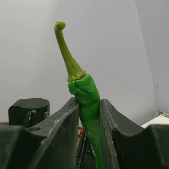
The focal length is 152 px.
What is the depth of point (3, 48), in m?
0.544
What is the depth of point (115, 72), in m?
0.747
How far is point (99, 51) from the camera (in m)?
0.698
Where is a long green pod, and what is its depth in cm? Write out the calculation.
Location: (86, 91)
Edge pixels: (74, 96), (96, 88)
Size in pixels = sqrt((96 - 74)**2 + (96 - 88)**2) = 23 px
True size ~ 1.9 cm
Distance = focal length * true size / size in pixels = 152 * 1.9 / 23 = 12.6 cm
